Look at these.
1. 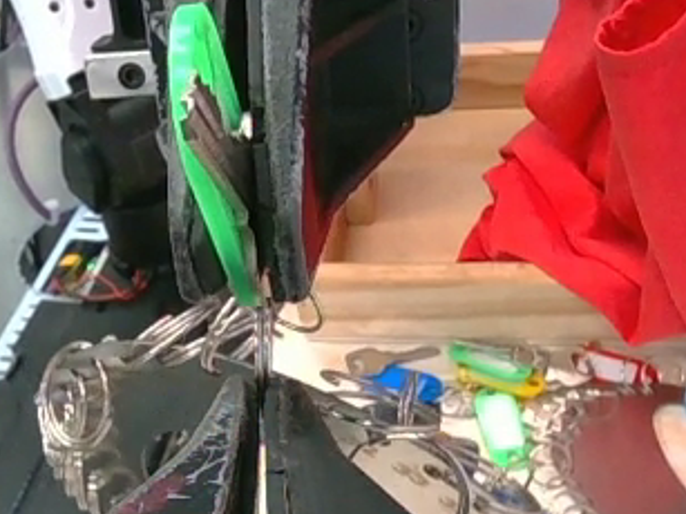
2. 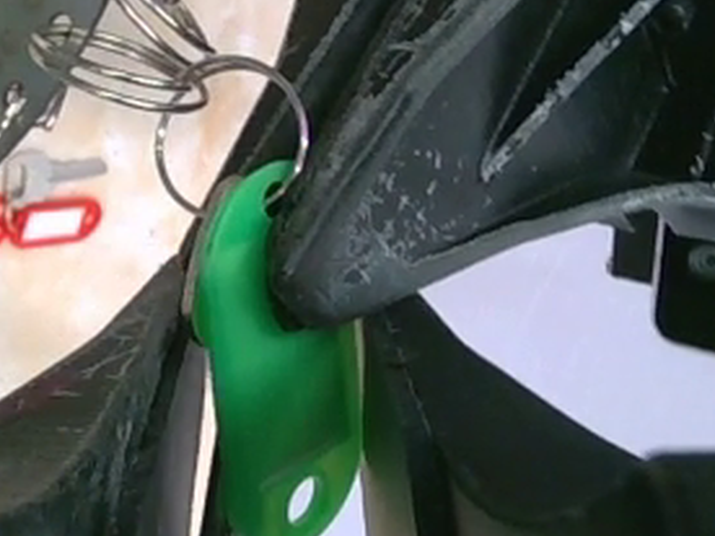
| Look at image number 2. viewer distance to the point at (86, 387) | 9.1 centimeters. |
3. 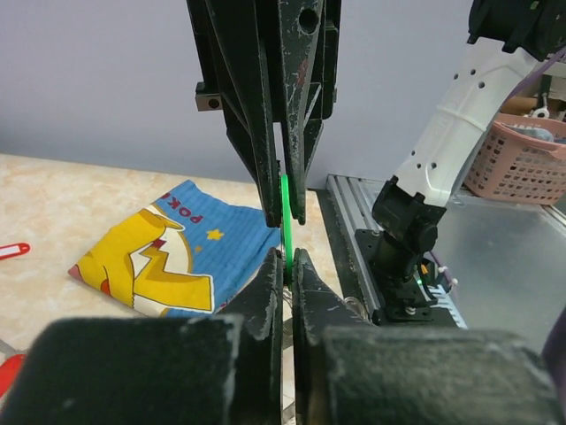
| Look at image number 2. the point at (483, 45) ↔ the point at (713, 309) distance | 13.8 centimeters. |
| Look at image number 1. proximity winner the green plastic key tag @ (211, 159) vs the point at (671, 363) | The green plastic key tag @ (211, 159). |
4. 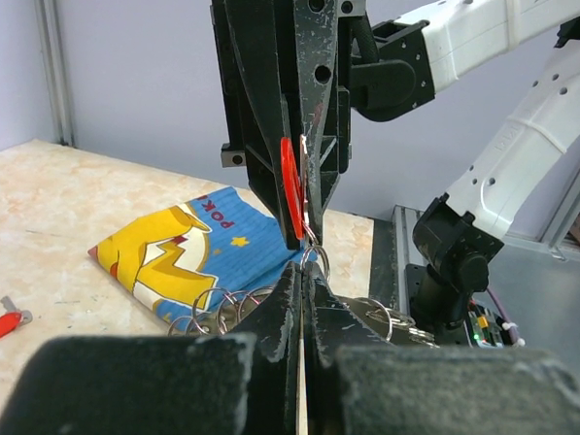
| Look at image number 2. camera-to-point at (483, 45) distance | 12.0 centimeters. |
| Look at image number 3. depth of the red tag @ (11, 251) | 44.7 centimeters. |
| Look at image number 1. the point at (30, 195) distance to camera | 60.3 centimeters. |
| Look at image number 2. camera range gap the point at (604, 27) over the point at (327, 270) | 2.6 centimeters. |
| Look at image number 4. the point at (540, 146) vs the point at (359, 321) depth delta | 26.2 centimeters. |
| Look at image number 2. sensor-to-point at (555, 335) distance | 65.8 centimeters. |
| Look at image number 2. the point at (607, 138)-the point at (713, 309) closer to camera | The point at (607, 138). |
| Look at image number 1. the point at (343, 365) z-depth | 50.4 centimeters. |
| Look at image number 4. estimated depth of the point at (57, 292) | 43.1 centimeters. |
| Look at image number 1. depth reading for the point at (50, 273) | 58.0 centimeters. |
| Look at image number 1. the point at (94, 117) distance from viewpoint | 45.6 centimeters. |
